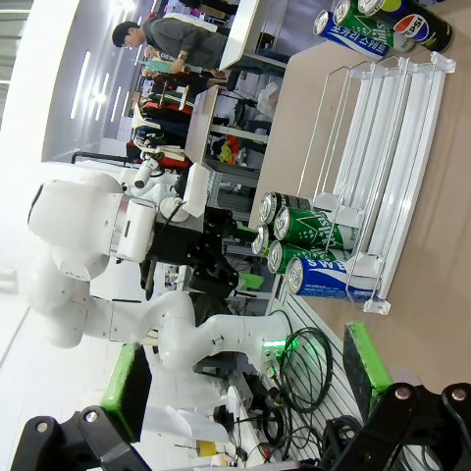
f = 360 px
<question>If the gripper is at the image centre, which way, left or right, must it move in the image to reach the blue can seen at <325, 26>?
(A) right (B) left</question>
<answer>(A)</answer>
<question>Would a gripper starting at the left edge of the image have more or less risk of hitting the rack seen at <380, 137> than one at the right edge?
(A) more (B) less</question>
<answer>(B)</answer>
